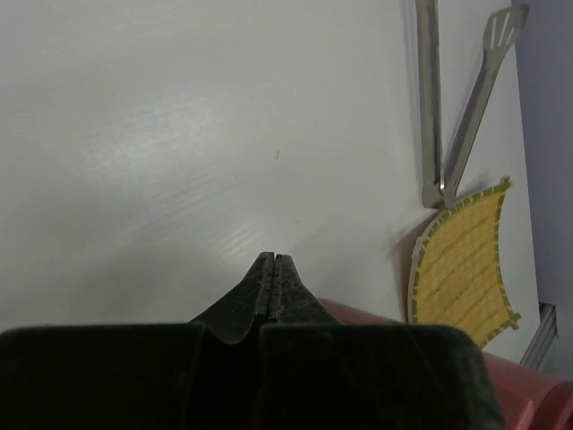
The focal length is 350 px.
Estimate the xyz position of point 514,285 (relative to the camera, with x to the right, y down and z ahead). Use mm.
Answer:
(356, 103, 547)

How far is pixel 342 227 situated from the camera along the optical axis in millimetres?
287

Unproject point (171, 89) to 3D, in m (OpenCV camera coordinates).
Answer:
(-0.064, -0.072, 0.191)

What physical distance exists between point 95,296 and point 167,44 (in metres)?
0.138

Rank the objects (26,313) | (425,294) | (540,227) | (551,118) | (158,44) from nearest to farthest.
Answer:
(26,313) < (158,44) < (425,294) < (551,118) < (540,227)

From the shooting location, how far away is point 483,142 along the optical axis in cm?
43.8

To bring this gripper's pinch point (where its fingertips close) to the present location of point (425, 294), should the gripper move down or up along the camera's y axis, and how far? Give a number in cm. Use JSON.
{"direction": "down", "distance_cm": 6.1}

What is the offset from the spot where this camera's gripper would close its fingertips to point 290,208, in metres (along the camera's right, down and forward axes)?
(0.007, -0.025, 0.101)

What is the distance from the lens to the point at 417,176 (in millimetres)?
351

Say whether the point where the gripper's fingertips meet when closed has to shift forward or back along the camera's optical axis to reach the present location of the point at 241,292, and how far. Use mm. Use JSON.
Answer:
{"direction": "back", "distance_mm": 52}

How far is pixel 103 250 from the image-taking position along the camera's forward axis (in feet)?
0.575

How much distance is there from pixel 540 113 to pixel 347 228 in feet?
1.496

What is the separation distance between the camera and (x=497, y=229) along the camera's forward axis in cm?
45.9

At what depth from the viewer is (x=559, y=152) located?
1.790 ft

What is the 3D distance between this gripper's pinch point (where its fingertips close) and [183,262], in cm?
7.7

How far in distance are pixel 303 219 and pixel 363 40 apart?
157mm

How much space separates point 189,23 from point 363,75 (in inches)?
5.93

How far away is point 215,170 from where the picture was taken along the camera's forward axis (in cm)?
21.1

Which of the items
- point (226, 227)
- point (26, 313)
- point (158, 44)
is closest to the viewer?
point (26, 313)

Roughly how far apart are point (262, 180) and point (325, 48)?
11.4cm

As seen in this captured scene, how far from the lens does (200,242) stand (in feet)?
0.685

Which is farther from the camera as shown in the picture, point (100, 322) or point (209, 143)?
point (209, 143)

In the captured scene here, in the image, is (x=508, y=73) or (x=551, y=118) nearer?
(x=508, y=73)

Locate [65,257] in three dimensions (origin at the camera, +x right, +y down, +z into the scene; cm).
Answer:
(-10.6, 1.8, 16.5)

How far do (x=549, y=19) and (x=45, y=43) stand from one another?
605 mm

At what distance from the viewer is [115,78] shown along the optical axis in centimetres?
17.3

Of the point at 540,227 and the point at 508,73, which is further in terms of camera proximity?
the point at 540,227
